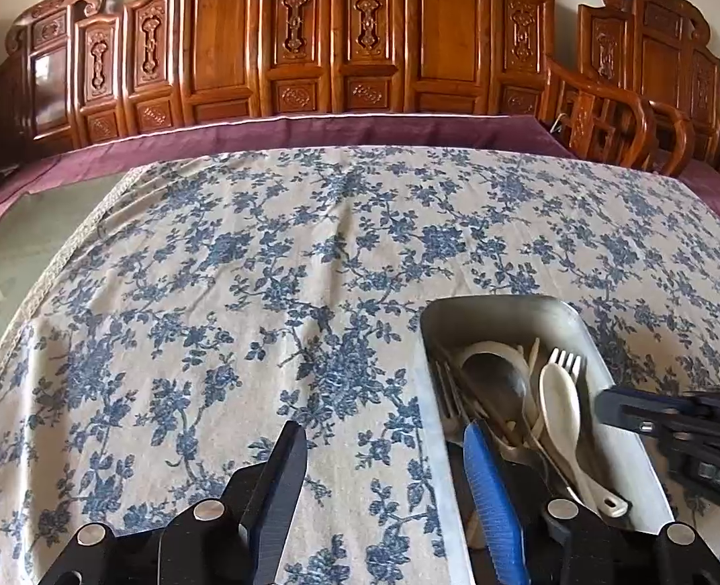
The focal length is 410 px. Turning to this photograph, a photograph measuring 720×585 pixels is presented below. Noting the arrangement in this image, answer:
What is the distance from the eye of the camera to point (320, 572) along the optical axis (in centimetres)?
19.3

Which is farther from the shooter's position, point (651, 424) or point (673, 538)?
point (651, 424)

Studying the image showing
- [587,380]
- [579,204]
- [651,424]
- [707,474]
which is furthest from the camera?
[579,204]

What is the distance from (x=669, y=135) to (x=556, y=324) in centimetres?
98.6

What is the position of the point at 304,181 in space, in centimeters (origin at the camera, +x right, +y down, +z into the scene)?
(-7.7, -15.4, 55.2)

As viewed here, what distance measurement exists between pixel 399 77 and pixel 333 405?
114.4cm

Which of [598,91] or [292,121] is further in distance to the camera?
[292,121]

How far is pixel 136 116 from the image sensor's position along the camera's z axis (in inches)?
46.00

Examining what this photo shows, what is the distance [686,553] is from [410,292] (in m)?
0.33

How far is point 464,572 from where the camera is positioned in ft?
0.51

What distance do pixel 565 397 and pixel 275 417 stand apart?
201 millimetres

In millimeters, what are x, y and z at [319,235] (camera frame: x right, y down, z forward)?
(-44, -62, 444)

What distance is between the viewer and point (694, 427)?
120 mm

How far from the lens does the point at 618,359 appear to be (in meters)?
0.31

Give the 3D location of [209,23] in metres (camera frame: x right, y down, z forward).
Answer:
(-0.485, -0.859, 1.049)

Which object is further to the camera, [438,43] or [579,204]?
[438,43]

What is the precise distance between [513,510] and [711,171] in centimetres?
164.2

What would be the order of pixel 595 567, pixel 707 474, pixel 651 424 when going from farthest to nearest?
pixel 651 424, pixel 707 474, pixel 595 567

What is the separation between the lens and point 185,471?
240 millimetres

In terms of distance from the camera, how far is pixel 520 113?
118.6 cm

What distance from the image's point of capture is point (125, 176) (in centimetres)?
61.1

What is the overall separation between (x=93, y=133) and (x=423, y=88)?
3.761ft

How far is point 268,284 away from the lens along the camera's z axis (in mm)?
385
